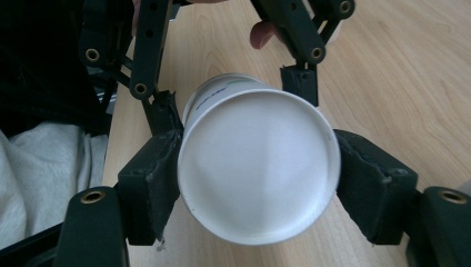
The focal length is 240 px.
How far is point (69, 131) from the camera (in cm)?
27.2
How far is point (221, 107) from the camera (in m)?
0.076
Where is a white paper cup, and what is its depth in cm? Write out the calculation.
Position in the image: (259, 159)
Edge pixels: (185, 134), (331, 198)
Size in the image = sqrt((331 - 185)**2 + (198 - 134)**2) = 159 px
True size ~ 5.4 cm
Depth = focal length * true size / size in the image = 240 * 5.4 / 159 = 8.2 cm
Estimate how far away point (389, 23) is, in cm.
30.5
